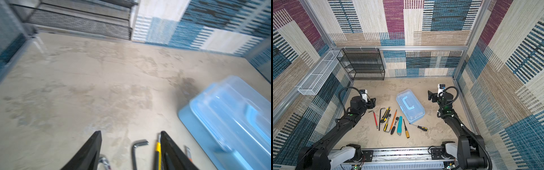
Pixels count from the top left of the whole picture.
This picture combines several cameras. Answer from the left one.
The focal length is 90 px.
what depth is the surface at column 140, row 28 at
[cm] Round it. 45 centimetres.
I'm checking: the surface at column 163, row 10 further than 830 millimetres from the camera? No.
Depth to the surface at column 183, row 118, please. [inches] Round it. 11 inches.
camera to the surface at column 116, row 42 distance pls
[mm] 435 millimetres.
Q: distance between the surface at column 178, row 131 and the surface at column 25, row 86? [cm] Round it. 44 centimetres.
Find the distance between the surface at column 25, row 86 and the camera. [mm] 259 millimetres.
